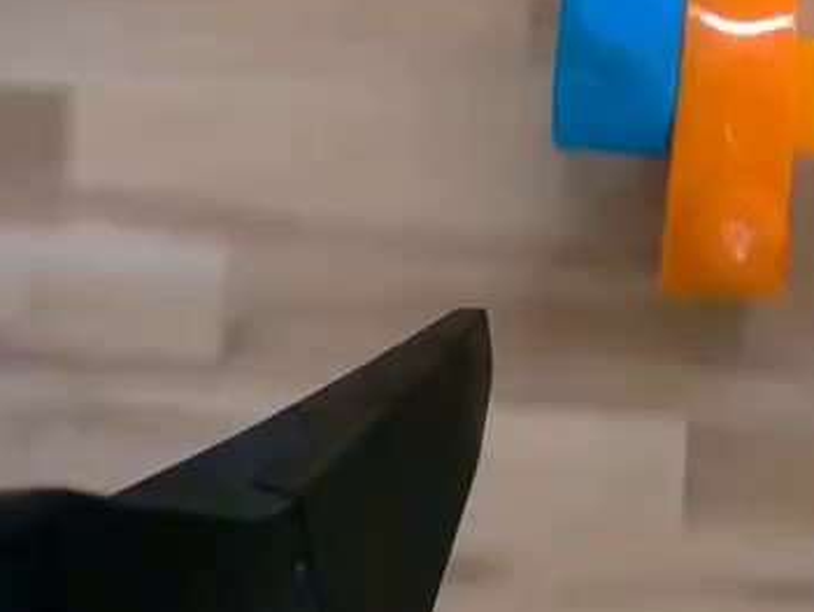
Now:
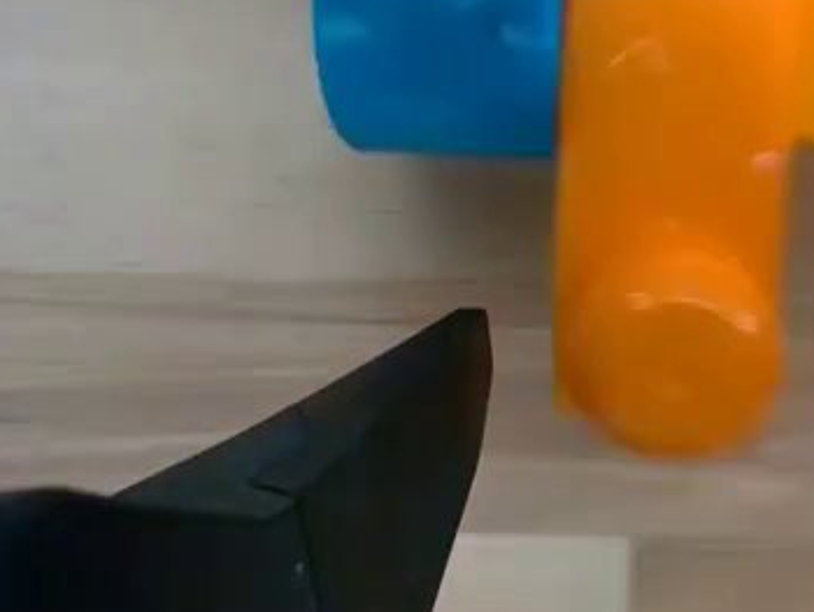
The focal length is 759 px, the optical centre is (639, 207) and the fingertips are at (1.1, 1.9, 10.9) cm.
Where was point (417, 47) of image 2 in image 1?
[614, 86]
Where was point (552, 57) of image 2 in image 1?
[671, 98]
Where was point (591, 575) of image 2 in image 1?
[656, 451]
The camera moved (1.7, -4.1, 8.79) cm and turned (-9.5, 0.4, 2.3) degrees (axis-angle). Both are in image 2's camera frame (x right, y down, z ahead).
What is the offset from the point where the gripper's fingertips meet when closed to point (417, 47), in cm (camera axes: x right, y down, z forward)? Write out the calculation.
Same point in image 1: (614, 86)
Lens distortion: small
Corrected for the turn = (614, 86) rotated by (9.5, -0.4, -2.3) degrees = (600, -47)
Parallax in x = 600 - 417 = 183 px
Pixels from centre = 600 - 639 = -39 px
Depth = (focal length * move right - pixels from centre * move ahead) / parallax = (759 * 1.7 - (-39) * 8.79) / 183 = (1290.3 - (-342.81)) / 183 = 1633.11 / 183 = 8.9 cm
Right of the camera = (x - centre x) * depth / focal length = (417 - 639) * 8.9 / 759 = -2.6 cm
Down from the camera = (y - centre y) * depth / focal length = (47 - 207) * 8.9 / 759 = -1.9 cm
From the fingertips = (right, down, depth) - fingertips = (-2.6, -1.9, 8.9) - (1.1, 1.9, 10.9) = (-3.7, -3.8, -2.0) cm
Is that point where the fingertips would close? no
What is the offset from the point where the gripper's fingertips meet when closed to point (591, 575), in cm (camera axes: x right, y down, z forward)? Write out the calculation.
Same point in image 1: (656, 451)
Lens distortion: small
Corrected for the turn = (656, 451) rotated by (9.5, -0.4, -2.3) degrees = (657, 317)
Parallax in y = 317 - 575 = -258 px
Pixels from centre = 317 - 207 = 110 px
Depth = (focal length * move down - pixels from centre * move ahead) / parallax = (759 * (-4.1) - 110 * 8.79) / (-258) = (-3111.9 - 966.9) / (-258) = -4078.8 / (-258) = 15.8 cm
Right of the camera = (x - centre x) * depth / focal length = (591 - 639) * 15.8 / 759 = -1.0 cm
Down from the camera = (y - centre y) * depth / focal length = (575 - 207) * 15.8 / 759 = 7.7 cm
From the fingertips = (right, down, depth) - fingertips = (-1.0, 7.7, 15.8) - (1.1, 1.9, 10.9) = (-2.1, 5.8, 4.9) cm
Is that point where the fingertips would close? no
